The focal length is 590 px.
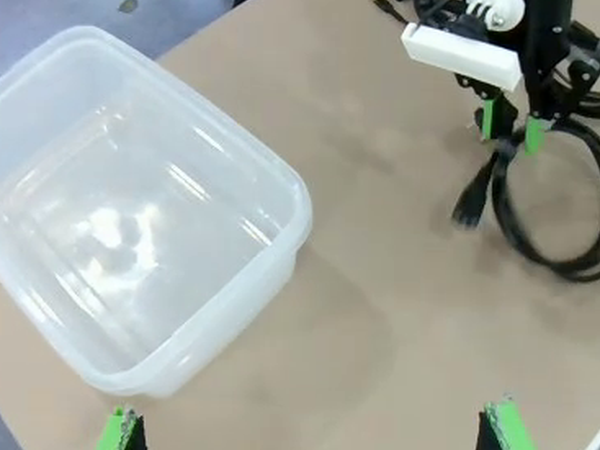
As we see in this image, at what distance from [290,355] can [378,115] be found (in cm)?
26.5

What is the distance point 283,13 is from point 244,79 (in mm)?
115

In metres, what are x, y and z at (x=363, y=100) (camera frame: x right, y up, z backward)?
(0.066, 0.131, -0.611)

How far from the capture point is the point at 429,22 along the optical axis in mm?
369

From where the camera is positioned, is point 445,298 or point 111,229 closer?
point 445,298

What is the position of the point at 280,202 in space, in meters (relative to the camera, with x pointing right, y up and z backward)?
(-0.015, 0.017, -0.450)

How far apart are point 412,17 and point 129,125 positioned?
0.350 meters

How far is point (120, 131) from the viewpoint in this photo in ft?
1.968

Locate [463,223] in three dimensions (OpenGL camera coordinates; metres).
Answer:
(0.144, 0.002, -0.512)

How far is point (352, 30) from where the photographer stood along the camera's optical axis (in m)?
0.666

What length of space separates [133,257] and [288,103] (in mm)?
227

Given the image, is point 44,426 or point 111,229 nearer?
point 44,426

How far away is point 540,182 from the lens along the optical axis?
549 mm

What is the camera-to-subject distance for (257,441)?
1.465ft

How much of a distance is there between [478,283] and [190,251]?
25.7 cm

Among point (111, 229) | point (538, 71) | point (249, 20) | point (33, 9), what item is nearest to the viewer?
point (538, 71)

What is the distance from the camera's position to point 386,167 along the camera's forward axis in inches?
22.32

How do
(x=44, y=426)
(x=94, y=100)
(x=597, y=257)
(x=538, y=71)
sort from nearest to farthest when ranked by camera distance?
(x=538, y=71), (x=44, y=426), (x=597, y=257), (x=94, y=100)

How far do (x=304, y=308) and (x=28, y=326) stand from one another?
0.257 metres

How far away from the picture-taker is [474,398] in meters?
0.452

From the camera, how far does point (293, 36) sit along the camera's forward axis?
66.6 cm

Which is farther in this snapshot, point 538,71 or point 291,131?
point 291,131

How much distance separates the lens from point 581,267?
0.494 metres
